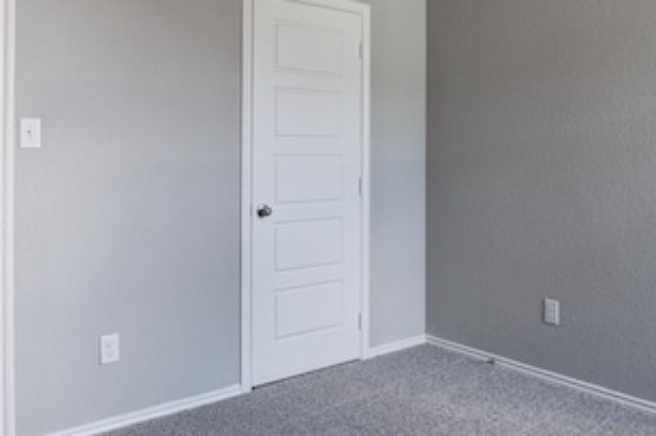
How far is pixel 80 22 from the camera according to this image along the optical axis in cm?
287

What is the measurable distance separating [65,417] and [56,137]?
3.84 feet

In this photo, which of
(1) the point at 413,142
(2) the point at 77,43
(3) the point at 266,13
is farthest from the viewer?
(1) the point at 413,142

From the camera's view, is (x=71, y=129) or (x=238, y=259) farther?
(x=238, y=259)

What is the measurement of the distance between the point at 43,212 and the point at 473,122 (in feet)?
7.63

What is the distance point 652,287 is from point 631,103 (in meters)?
0.86

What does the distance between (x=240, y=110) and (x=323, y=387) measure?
1.48m

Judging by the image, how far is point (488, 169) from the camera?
3.82m

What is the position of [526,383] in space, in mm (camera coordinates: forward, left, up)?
(3588, -1047, -853)

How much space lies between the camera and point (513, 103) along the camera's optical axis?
363cm

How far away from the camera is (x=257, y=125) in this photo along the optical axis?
3.45 metres

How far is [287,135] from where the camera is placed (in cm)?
358

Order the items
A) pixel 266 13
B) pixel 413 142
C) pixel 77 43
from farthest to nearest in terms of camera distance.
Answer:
pixel 413 142 > pixel 266 13 > pixel 77 43

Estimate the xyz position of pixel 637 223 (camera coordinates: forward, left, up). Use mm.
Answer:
(3125, -1469, -21)

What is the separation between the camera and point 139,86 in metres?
3.06

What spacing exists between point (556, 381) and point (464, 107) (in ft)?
5.21

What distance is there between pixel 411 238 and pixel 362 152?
673 mm

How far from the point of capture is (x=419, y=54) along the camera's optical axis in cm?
413

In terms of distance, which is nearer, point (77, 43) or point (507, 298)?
point (77, 43)

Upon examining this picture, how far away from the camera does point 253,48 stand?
134 inches

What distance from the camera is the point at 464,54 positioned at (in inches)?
153

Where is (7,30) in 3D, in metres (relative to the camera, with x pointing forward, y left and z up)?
(2.70, 1.28, 0.75)

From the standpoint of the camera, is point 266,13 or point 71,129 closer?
point 71,129
